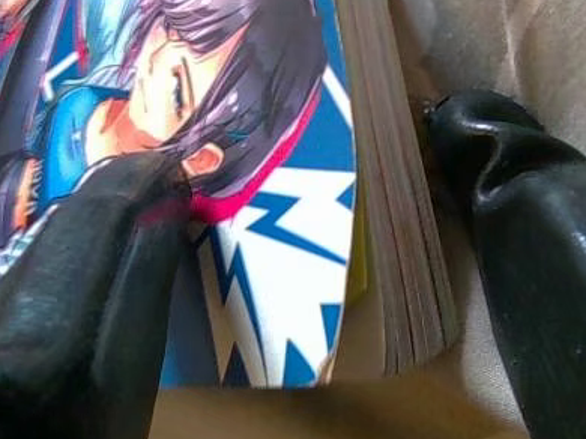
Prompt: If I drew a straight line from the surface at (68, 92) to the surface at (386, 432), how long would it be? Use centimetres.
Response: 10.4

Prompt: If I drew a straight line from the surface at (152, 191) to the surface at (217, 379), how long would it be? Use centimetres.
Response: 3.5

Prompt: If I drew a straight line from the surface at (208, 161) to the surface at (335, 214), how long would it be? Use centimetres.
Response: 3.0

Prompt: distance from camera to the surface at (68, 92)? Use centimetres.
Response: 14.3

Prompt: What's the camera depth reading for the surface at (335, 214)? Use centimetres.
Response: 8.6

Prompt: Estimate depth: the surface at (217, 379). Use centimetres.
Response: 9.9

